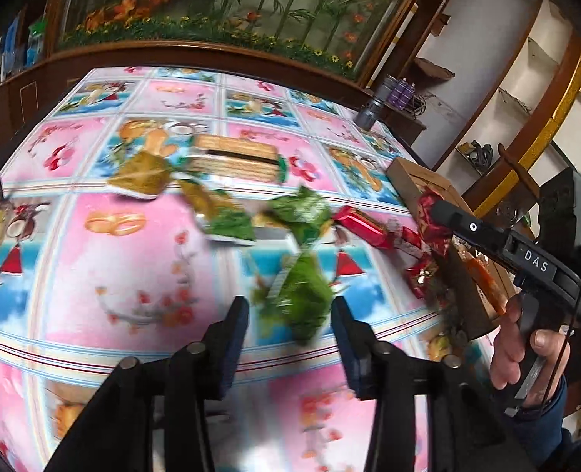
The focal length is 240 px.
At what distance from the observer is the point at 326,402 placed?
12.4 centimetres

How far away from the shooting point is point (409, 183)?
31.9 centimetres

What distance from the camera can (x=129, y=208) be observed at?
15.7 cm

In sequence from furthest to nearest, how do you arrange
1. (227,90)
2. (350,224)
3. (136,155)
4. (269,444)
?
(227,90) → (350,224) → (136,155) → (269,444)

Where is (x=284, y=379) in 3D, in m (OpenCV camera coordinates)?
(-0.004, 0.088, 0.127)

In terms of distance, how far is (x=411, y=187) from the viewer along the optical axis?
315mm

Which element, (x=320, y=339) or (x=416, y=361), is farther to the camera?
(x=320, y=339)

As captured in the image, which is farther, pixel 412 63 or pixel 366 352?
pixel 412 63

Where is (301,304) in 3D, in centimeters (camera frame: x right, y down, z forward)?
(0.7, 4.4, 14.7)

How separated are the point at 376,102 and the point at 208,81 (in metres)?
0.367

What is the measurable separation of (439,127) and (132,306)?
189.0cm

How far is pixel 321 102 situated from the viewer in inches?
19.71

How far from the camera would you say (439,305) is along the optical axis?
0.730ft

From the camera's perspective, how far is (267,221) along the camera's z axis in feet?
0.666

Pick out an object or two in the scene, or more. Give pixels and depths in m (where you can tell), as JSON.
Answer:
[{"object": "green snack packet", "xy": [303, 297], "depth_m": 0.146}, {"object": "cardboard box", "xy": [411, 174]}]

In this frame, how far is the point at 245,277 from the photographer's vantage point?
6.44 inches

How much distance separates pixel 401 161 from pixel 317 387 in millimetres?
361

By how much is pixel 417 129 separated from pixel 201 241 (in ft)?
5.855
